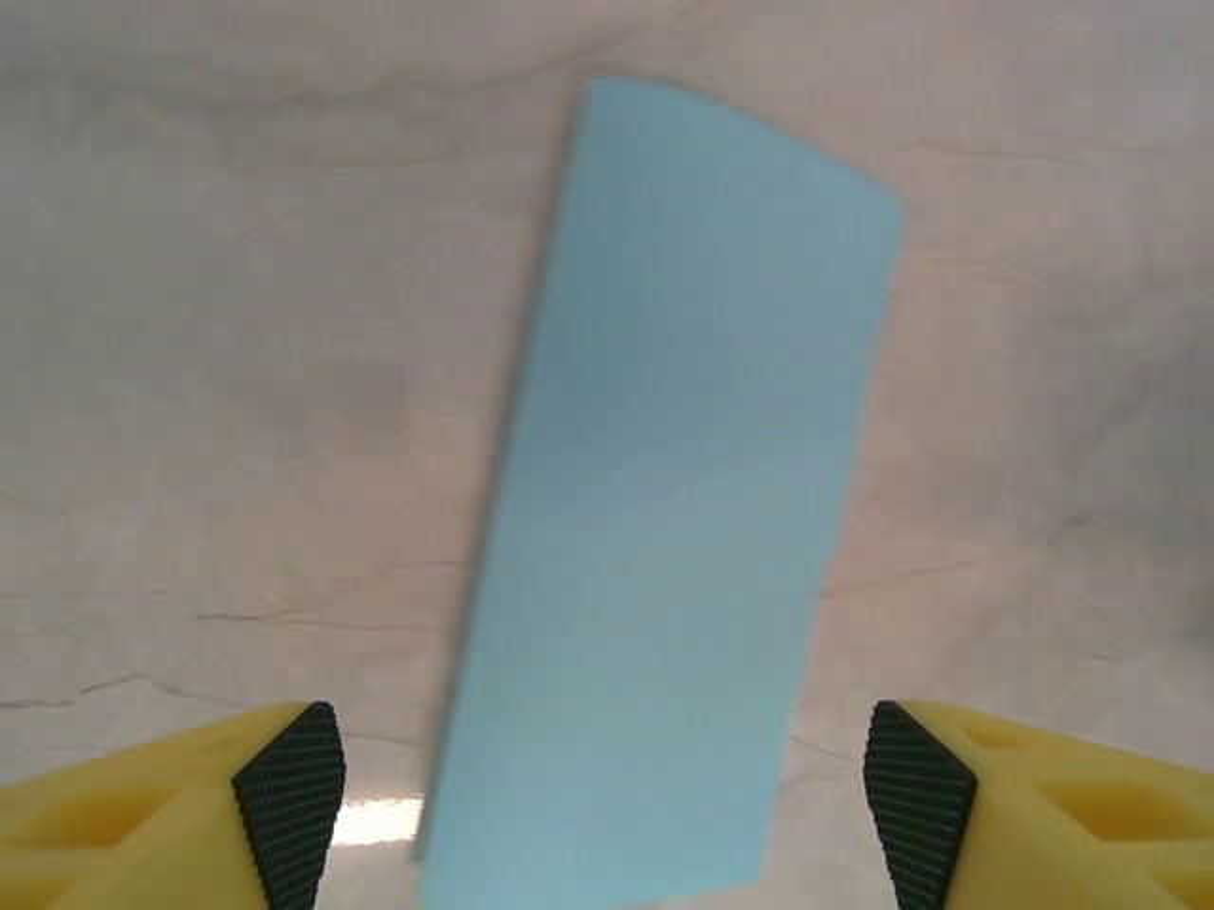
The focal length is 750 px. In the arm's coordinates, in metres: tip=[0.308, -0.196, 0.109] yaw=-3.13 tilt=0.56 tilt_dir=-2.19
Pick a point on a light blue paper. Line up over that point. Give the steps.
Light blue paper: pixel (668, 512)
Going straight down, the gripper lands at: (469, 606)
Error right in the picture: about 0.050 m
Error up in the picture: about 0.019 m
Picture right, in the arm's axes = (cos(yaw), sin(yaw)) = (cos(-3.13), sin(-3.13)) = (-1.000, -0.012)
Picture up, in the arm's axes = (-sin(yaw), cos(yaw)) = (0.012, -1.000)
Move = error right * picture right + error up * picture up = 0.050 * (-1.000, -0.012) + 0.019 * (0.012, -1.000) = (-0.050, -0.020) m
Target = tip + move = (0.308, -0.196) + (-0.050, -0.020) = (0.258, -0.216) m
Distance to move = sqrt((-0.050)^2 + (-0.020)^2) = 0.054 m
Lined up before moving (within 0.02 m)? 0.054 >= 0.02, so no
